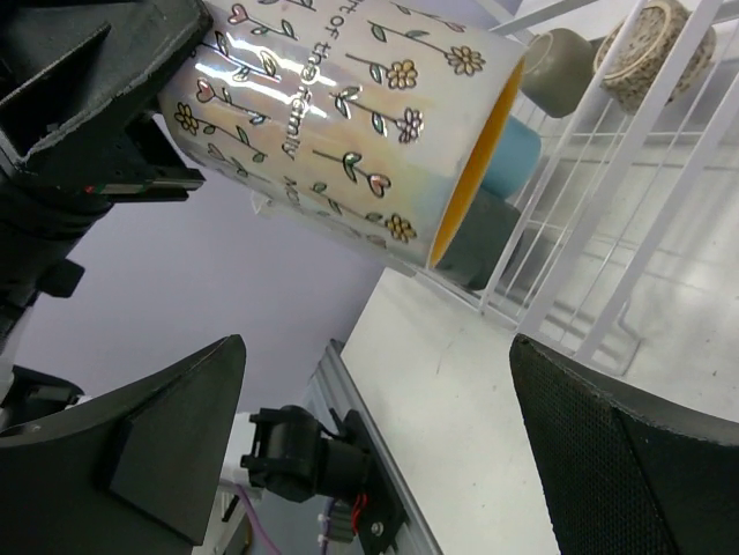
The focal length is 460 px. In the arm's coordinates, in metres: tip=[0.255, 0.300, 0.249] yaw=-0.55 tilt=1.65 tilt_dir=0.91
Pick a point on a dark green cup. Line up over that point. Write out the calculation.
Dark green cup: pixel (473, 237)
Where the gripper would land: right of the image
Gap right in the image ≈ -0.053 m
Gap up in the image ≈ 0.214 m
Image right, in the arm's axes = (cos(yaw), sin(yaw)) = (cos(-0.55), sin(-0.55)) = (0.853, -0.523)
Image up, in the arm's axes = (-sin(yaw), cos(yaw)) = (0.523, 0.853)
Move = gap right × image right + gap up × image up = -0.053 × (0.853, -0.523) + 0.214 × (0.523, 0.853) = (0.067, 0.210) m
Goal = tip + move = (0.255, 0.300) + (0.067, 0.210) = (0.322, 0.510) m
Length of the move = √(0.067² + 0.210²) = 0.220 m
Lined up to begin with (within 0.02 m)? 0.220 ≥ 0.02, so no
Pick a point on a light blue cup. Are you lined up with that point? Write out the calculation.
Light blue cup: pixel (514, 150)
Where the gripper would land: right of the image
Gap right in the image ≈ 0.004 m
Gap up in the image ≈ 0.292 m
Image right, in the arm's axes = (cos(yaw), sin(yaw)) = (cos(-0.55), sin(-0.55)) = (0.853, -0.523)
Image up, in the arm's axes = (-sin(yaw), cos(yaw)) = (0.523, 0.853)
Move = gap right × image right + gap up × image up = 0.004 × (0.853, -0.523) + 0.292 × (0.523, 0.853) = (0.156, 0.247) m
Goal = tip + move = (0.255, 0.300) + (0.156, 0.247) = (0.411, 0.547) m
Length of the move = √(0.156² + 0.247²) = 0.292 m
Lined up (within 0.02 m)? 0.292 ≥ 0.02, so no
